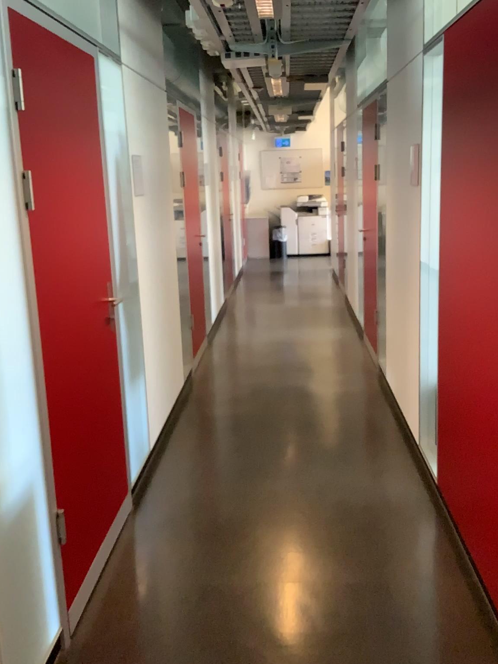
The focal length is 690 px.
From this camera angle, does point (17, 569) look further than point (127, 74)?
No

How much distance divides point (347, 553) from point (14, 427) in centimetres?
156

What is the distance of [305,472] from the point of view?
3.72m

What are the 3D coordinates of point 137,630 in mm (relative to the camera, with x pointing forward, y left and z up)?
(2513, 395, -1059)

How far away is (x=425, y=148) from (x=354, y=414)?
185 cm

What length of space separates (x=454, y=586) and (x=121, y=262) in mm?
2100

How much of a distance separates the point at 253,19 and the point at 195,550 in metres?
2.43

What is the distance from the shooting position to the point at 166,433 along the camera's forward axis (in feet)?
14.3

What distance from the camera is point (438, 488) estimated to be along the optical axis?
338cm

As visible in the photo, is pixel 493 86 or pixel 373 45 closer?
pixel 493 86

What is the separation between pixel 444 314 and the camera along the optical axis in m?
2.87

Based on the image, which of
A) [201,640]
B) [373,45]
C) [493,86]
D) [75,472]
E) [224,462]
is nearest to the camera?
[493,86]

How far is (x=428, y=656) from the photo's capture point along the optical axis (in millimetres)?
2311

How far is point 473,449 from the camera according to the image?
264 centimetres

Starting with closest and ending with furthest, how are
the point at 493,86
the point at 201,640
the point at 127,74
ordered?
the point at 493,86, the point at 201,640, the point at 127,74

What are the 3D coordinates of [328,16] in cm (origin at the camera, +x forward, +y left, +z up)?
(316, -37, 147)

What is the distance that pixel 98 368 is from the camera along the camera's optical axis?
2.94 m

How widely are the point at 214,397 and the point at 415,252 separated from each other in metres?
1.94

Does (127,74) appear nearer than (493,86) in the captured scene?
No

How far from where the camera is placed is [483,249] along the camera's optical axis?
2.44 metres

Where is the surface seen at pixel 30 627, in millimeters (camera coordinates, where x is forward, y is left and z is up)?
(2151, 660, -893)

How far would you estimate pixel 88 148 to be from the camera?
283cm

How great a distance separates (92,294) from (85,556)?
3.37 feet
